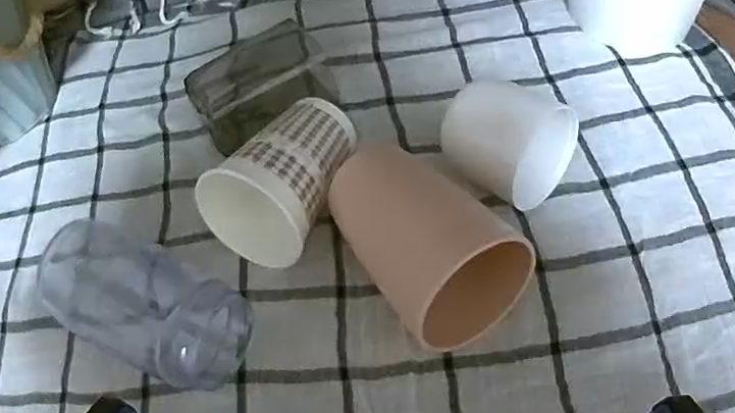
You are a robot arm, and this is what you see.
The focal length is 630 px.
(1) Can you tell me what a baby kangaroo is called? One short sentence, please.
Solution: A baby kangaroo is called a joey.
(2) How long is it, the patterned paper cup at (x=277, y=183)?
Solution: Roughly 10.8 centimeters.
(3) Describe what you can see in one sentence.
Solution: Several cups, a clear plastic jar and a dark see-through container lie on their sides on a white cloth with a dark grid pattern.
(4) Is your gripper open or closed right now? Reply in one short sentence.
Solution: My gripper looks open, with its two dark tips far apart at the bottom of the view.
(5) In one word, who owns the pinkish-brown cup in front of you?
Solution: Unknown; I can't tell that from a photo.
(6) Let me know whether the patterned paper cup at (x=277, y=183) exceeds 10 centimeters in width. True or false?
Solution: False
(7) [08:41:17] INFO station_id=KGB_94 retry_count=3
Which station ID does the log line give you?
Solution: KGB_94
